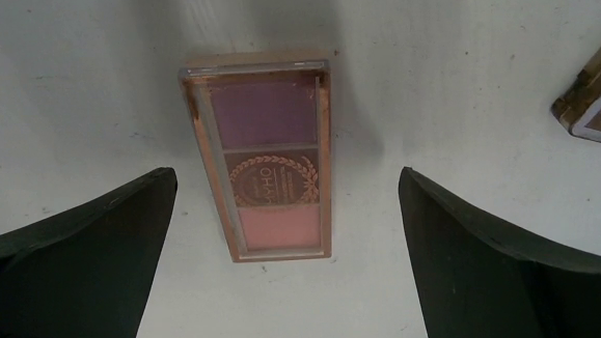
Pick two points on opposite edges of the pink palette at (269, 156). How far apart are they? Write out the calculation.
Real size ≈ 4.7 cm
Endpoints: (204, 158), (329, 156)
Size in the image = √((329 − 204)² + (158 − 156)²) = 125 px
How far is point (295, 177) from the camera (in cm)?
16.0
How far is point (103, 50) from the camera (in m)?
0.126
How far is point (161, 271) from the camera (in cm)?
21.5
